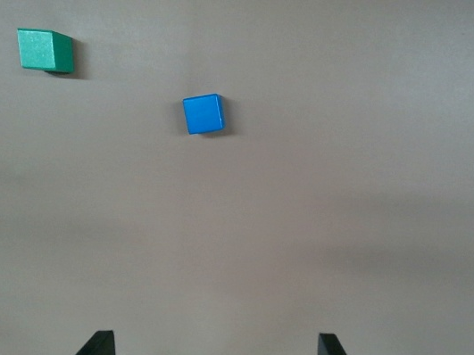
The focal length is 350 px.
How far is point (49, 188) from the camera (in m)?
0.578
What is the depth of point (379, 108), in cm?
52.0
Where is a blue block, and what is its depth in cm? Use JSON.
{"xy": [203, 109], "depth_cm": 47.7}
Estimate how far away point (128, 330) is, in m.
0.659
